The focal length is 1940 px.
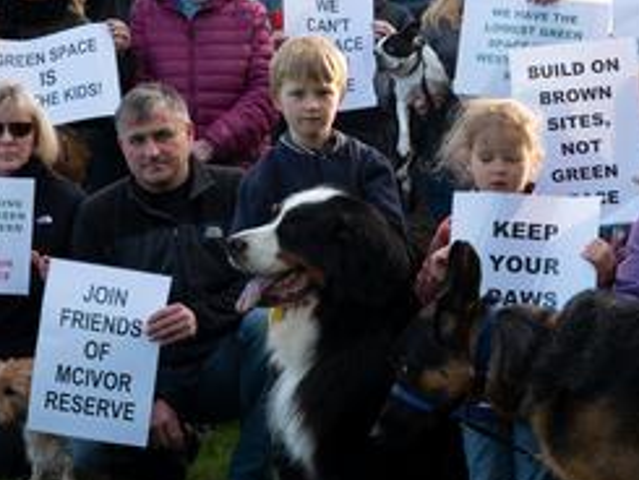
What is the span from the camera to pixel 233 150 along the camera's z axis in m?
8.65

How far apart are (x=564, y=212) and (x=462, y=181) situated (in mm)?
520

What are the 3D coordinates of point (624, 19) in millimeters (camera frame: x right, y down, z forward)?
(1322, -955, 8414)

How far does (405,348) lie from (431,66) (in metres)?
2.63

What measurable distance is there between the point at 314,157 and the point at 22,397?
1905mm

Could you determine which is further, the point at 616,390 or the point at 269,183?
the point at 269,183

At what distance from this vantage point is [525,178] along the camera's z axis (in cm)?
658

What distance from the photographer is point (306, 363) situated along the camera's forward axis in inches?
244

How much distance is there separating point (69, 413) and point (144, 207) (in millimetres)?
882

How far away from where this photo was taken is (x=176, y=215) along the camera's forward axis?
25.8 ft

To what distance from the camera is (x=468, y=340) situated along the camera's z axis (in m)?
5.69

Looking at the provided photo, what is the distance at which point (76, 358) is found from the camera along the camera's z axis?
306 inches

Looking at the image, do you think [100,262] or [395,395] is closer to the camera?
[395,395]

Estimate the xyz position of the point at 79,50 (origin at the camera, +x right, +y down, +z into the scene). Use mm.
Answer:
(-1092, -860, 8815)

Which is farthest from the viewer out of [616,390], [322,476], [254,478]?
[254,478]

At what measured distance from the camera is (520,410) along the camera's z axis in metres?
5.42

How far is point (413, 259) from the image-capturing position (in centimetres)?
626

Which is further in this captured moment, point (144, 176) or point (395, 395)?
point (144, 176)

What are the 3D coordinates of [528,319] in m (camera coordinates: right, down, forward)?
(0.58, 0.22, 5.43)

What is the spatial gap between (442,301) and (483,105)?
1163 millimetres

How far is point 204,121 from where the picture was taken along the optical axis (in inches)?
346

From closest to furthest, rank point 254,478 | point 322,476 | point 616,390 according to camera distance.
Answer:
1. point 616,390
2. point 322,476
3. point 254,478

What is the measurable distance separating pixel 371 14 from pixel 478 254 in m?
2.49
